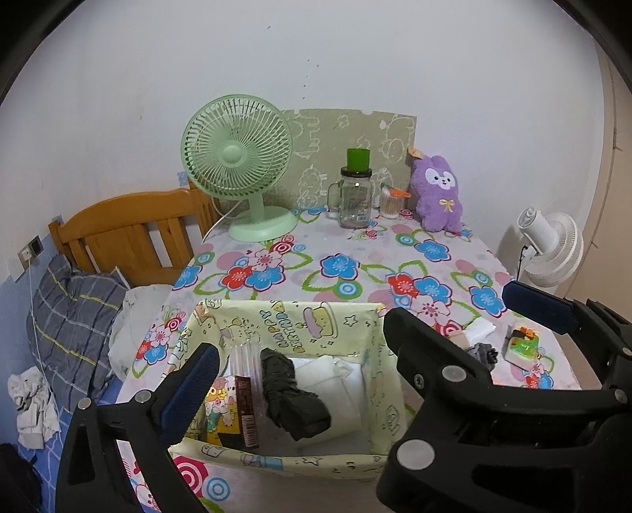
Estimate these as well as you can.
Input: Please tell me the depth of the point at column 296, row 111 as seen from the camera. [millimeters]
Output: 520
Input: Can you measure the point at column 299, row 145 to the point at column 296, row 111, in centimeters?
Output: 9.4
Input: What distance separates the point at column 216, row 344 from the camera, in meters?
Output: 0.252
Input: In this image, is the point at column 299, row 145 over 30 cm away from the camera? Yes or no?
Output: Yes.
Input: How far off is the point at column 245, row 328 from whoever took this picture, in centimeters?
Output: 25.6
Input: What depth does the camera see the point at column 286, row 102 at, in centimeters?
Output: 50.1
